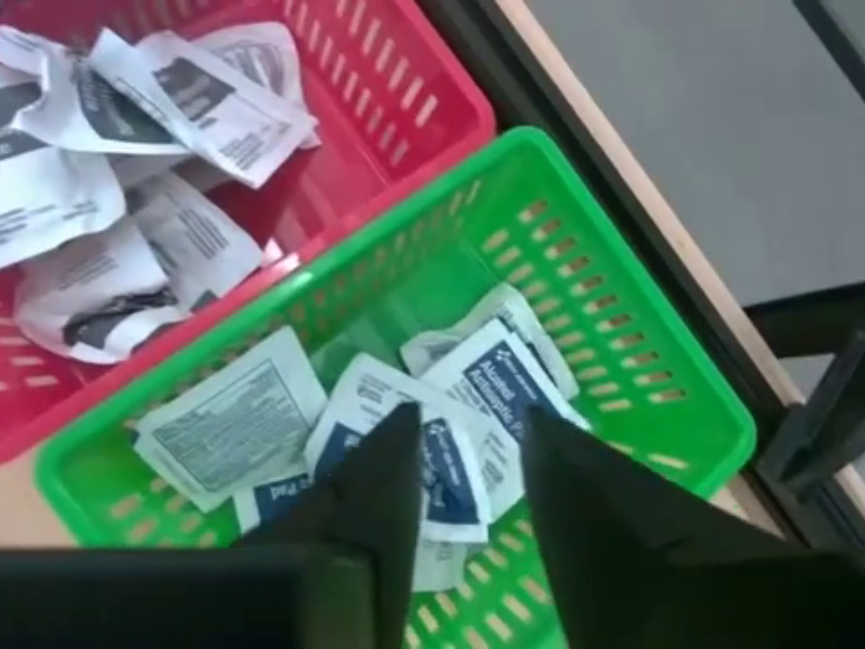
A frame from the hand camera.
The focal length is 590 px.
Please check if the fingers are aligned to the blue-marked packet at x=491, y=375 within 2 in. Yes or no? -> yes
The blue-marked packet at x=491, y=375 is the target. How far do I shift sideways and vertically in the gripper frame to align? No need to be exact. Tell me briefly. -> It's 1 in right and 1 in down.
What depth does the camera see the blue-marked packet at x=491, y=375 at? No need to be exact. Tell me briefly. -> Looks like 8 in.
